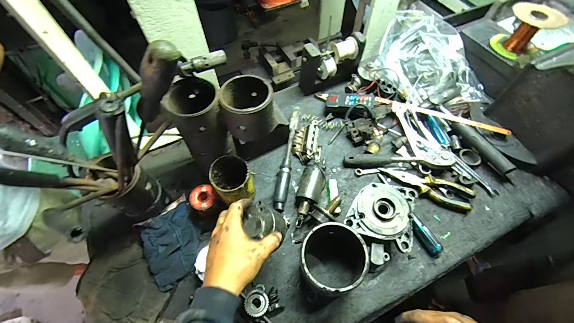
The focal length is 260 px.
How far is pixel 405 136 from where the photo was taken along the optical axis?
0.650m

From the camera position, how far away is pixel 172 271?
50.0 cm

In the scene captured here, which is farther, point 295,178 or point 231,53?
point 231,53

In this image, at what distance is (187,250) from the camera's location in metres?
0.518

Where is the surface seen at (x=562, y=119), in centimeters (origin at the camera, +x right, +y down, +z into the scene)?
(55.0, -8.4, 52.4)

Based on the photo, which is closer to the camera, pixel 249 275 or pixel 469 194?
pixel 249 275

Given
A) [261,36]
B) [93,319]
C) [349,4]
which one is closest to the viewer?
[93,319]

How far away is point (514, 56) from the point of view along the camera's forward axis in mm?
579

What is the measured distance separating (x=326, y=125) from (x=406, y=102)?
0.733ft

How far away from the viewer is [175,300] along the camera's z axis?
497 millimetres

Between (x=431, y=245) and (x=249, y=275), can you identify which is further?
(x=431, y=245)

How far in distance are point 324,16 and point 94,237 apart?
1.100 metres

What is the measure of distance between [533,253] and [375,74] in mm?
1410

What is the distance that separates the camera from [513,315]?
30.57 inches

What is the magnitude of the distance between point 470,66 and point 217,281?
0.748 metres

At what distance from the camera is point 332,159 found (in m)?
0.633

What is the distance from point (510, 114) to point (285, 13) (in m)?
2.148

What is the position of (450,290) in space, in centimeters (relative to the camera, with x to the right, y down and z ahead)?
(79.2, 62.3, 126.9)

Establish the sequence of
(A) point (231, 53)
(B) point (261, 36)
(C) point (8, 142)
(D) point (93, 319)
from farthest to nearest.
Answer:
(B) point (261, 36) → (A) point (231, 53) → (D) point (93, 319) → (C) point (8, 142)

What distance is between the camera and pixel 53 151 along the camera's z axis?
0.365 m

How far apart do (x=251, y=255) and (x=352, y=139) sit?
15.66 inches

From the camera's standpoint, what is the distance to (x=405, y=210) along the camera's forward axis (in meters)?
0.503

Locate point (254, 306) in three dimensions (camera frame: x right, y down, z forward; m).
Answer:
(-0.058, 0.261, 0.471)
